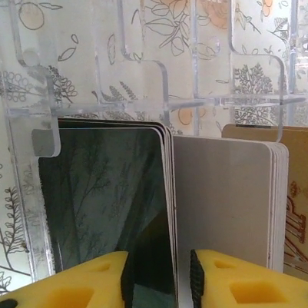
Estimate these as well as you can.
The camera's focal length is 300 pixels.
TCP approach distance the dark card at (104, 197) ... 0.010 metres.
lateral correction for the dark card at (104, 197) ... Left.
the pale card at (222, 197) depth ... 0.092 metres.
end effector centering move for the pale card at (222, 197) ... Right by 0.018 metres, up by 0.019 metres.
